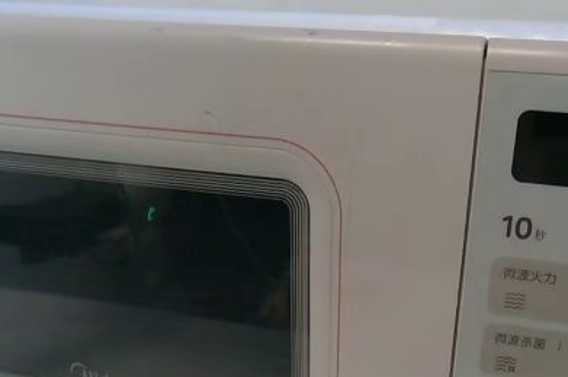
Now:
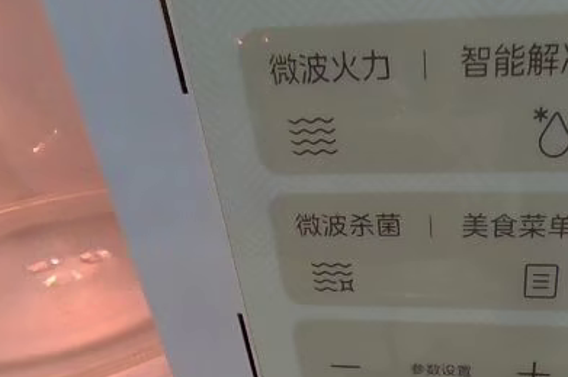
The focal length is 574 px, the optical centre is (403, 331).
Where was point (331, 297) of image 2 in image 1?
[502, 374]
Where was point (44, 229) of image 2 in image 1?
hidden
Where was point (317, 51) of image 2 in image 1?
[526, 268]
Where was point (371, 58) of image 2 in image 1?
[548, 275]
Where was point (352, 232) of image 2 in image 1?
[521, 344]
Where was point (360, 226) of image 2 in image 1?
[525, 342]
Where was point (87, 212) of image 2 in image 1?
hidden
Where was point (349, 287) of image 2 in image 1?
[512, 370]
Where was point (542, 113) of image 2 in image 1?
out of view
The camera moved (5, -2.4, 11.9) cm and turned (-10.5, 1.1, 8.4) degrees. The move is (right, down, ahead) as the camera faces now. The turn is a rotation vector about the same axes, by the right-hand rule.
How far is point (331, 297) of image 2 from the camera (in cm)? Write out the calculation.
Match in image 1: (502, 374)
Lens distortion: small
Without the rotation = (502, 374) rotated by (10.5, -1.1, -8.4) degrees = (489, 255)
Shift in x = 489 - 331 = 158 px
Pixels from centre = 489 - 403 = 86 px
Depth = (focal length · move right - pixels from centre · move ahead) / shift = (574 · 5 - 86 · 11.9) / 158 = (2870 - 1023.4) / 158 = 1846.6 / 158 = 11.7 cm
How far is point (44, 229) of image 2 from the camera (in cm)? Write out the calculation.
Match in image 1: hidden, so can't triangulate
Depth by eye ≈ 36.1 cm
